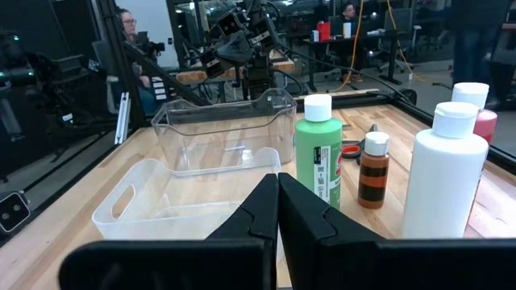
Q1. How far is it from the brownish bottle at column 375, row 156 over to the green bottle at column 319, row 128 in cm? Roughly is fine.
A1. 11

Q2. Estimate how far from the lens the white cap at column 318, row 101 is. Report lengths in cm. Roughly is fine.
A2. 26

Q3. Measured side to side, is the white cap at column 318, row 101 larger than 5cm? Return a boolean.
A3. false

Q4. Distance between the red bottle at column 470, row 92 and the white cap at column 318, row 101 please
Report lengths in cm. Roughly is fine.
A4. 14

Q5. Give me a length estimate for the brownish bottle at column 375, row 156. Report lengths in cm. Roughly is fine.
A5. 10

